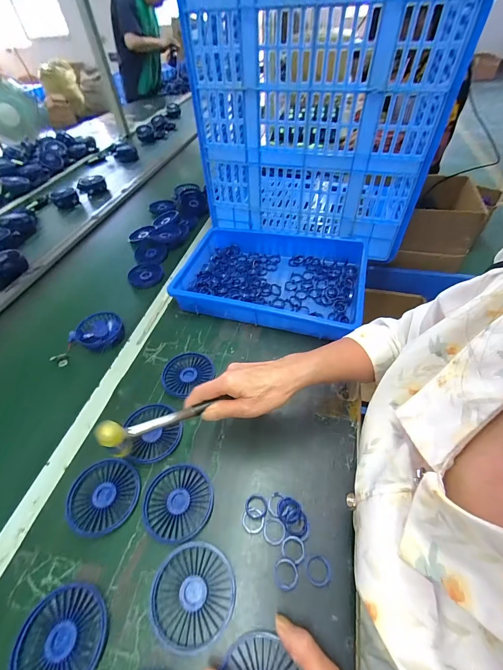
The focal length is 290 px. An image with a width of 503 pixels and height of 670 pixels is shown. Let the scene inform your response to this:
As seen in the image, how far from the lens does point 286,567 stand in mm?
336

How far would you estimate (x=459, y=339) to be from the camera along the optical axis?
0.25m

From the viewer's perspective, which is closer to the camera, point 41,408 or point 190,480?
point 190,480

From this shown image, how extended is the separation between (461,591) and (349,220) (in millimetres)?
613

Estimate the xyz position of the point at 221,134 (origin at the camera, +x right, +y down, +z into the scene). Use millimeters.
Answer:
(-64, -428, 628)

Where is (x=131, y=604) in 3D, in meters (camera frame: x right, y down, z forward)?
(-0.130, 0.293, 0.320)

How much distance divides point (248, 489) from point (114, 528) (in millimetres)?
169

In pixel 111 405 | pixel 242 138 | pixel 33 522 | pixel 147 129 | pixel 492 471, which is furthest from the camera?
pixel 147 129

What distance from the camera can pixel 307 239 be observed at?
64.6cm

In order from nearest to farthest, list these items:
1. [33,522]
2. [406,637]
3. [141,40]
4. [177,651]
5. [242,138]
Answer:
[406,637] < [177,651] < [33,522] < [242,138] < [141,40]

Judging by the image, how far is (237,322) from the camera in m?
0.58

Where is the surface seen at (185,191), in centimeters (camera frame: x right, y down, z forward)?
(-21.2, -46.0, 94.6)

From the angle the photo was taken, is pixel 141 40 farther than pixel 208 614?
Yes

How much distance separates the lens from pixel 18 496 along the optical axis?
0.76 meters

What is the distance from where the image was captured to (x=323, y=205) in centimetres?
63.1

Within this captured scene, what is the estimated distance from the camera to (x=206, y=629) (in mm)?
303

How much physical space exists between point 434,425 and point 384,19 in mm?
556

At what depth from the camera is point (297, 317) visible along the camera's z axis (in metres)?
0.51

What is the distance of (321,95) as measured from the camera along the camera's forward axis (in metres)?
0.51

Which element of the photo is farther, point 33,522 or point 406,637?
point 33,522

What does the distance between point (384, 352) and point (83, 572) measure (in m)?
0.45

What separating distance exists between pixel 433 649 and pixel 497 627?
0.06 m

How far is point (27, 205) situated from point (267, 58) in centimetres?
93.8
